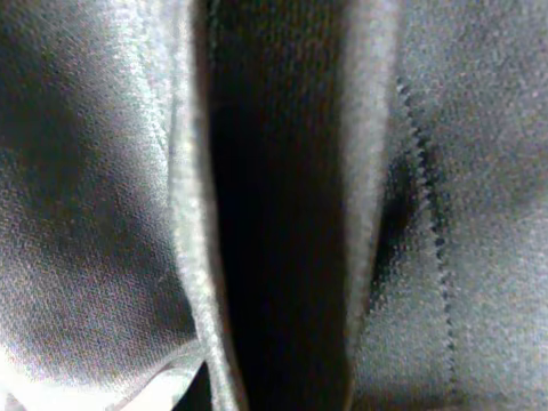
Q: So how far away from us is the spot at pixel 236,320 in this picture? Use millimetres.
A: Approximately 82 mm.
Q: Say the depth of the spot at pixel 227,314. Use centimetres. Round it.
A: Approximately 8 cm.
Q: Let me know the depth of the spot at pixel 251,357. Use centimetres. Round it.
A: Approximately 8 cm.
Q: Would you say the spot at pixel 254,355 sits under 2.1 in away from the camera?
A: No.
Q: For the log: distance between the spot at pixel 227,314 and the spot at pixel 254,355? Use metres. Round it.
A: Approximately 0.01 m.
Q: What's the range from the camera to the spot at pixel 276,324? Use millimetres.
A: Approximately 80 mm.
